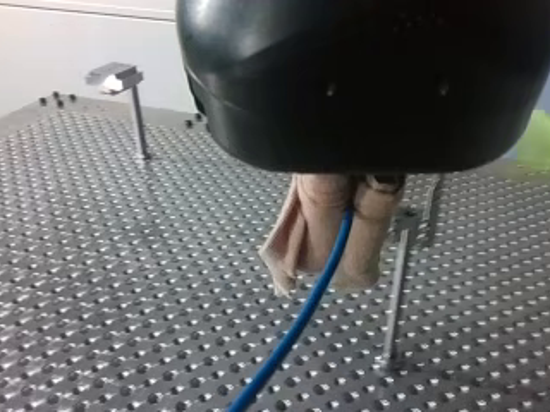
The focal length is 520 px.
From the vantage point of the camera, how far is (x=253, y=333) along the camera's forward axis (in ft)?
1.30

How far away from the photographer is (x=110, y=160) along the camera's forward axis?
64.9cm

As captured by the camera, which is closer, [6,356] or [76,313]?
[6,356]

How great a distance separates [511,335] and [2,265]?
0.43 metres

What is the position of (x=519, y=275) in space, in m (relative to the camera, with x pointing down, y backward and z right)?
(0.063, -0.459, 0.222)

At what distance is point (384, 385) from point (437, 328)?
0.07m

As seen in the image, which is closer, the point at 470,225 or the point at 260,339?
the point at 260,339

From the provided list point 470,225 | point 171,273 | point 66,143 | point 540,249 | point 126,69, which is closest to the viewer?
point 171,273

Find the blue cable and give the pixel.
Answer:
[296, 332]

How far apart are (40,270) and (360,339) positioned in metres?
0.28

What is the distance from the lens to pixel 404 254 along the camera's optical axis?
31.1 cm

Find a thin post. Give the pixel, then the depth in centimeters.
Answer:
(396, 297), 33.6 centimeters

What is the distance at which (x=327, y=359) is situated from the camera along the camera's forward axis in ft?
1.22

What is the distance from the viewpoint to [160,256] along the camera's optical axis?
481mm

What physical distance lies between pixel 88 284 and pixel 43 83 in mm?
1101

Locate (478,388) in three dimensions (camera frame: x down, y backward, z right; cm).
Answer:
(12.6, -35.0, 14.0)

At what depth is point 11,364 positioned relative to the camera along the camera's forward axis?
14.66 inches

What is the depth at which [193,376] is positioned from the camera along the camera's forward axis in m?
0.36

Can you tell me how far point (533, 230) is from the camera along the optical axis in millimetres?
523
